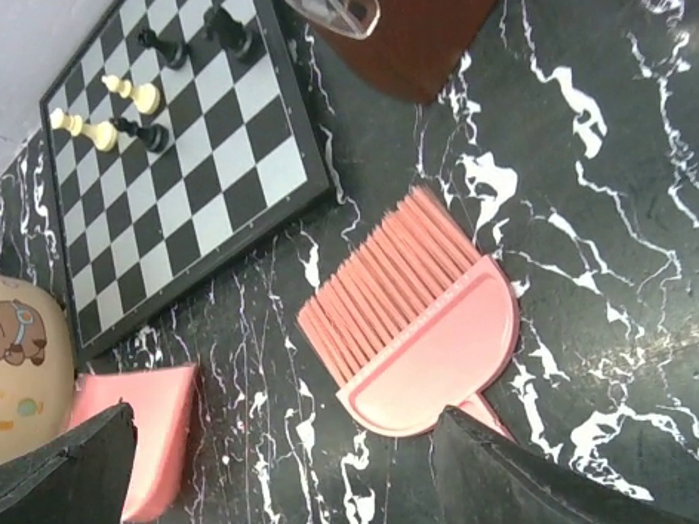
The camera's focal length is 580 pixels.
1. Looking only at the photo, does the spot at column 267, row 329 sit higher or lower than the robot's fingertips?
In the photo, the spot at column 267, row 329 appears higher than the robot's fingertips.
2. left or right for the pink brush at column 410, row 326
Right, as far as I can tell.
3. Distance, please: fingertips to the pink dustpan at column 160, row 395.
Distance is 31.2 centimetres.
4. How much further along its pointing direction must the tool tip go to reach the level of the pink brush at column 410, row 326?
Approx. 13.8 centimetres.
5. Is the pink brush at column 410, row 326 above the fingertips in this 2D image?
Yes.
